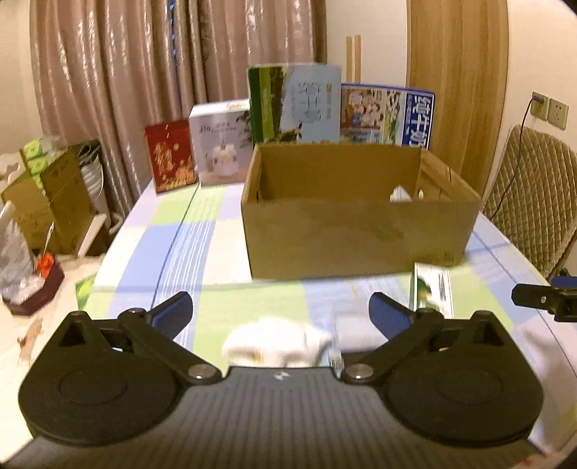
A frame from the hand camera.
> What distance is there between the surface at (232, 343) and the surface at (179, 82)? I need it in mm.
1353
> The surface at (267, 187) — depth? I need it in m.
0.505
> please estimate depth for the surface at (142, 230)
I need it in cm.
47.2
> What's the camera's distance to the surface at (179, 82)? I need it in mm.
1161
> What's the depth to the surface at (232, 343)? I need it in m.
0.247
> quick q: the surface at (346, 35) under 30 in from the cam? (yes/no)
no
